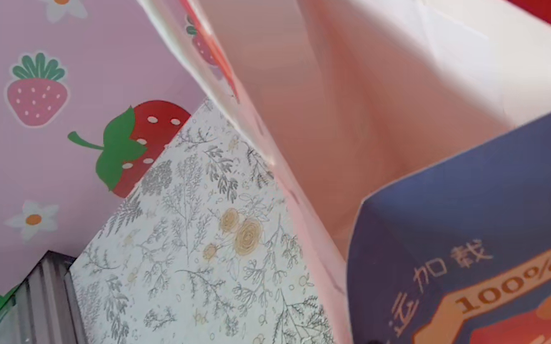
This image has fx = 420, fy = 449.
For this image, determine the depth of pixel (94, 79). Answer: 64.6cm
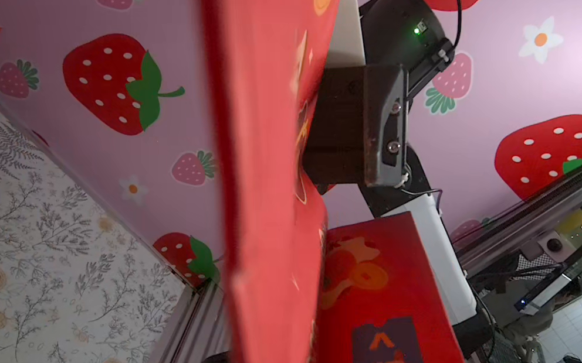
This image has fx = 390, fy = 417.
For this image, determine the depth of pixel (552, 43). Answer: 59.3cm
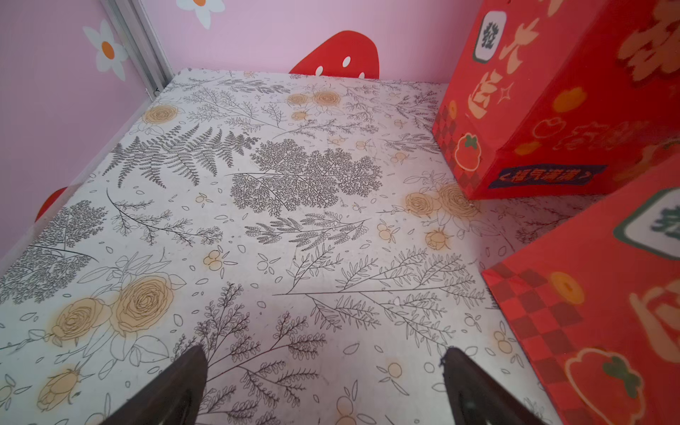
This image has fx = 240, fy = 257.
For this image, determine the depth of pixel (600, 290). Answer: 11.4cm
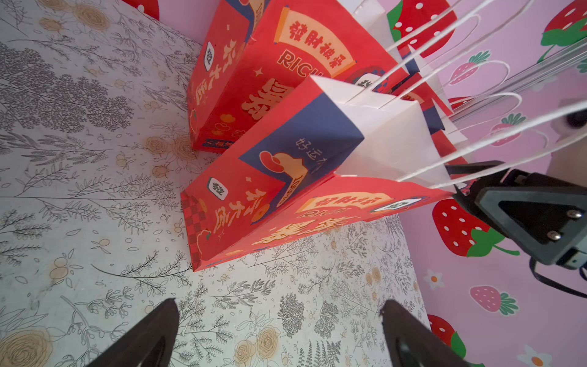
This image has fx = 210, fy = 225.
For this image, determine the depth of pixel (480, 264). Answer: 60.6cm
